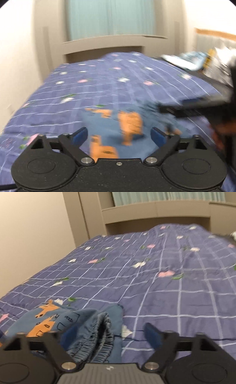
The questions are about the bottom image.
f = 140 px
the beige wall at (4, 235) to the spot at pixel (158, 265) dist ... 143.0 centimeters.
distance between the spot at pixel (191, 230) and the spot at pixel (126, 200) ... 148.4 centimeters.
camera range to the beige wall at (4, 235) ... 97.4 centimeters.
deeper object, the spot at pixel (180, 306) vs the spot at pixel (158, 265) ... The spot at pixel (158, 265).
